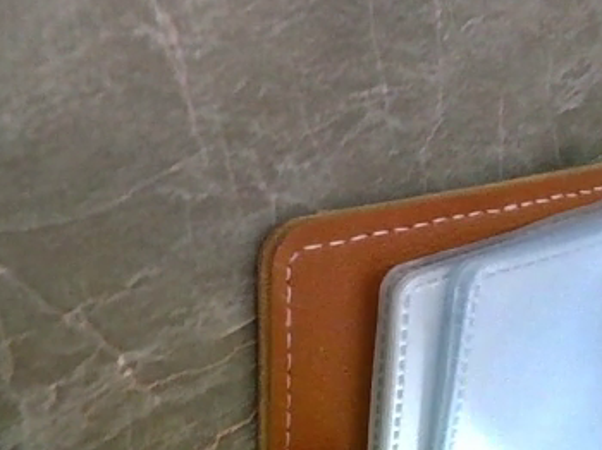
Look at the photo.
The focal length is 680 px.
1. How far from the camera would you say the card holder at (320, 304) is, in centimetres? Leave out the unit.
7.8
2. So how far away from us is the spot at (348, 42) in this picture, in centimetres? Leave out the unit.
7.4
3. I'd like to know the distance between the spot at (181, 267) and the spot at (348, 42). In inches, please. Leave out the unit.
1.2
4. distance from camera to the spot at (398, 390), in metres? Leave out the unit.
0.084
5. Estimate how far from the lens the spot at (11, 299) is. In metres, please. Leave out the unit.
0.062
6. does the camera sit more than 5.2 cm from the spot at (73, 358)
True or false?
true
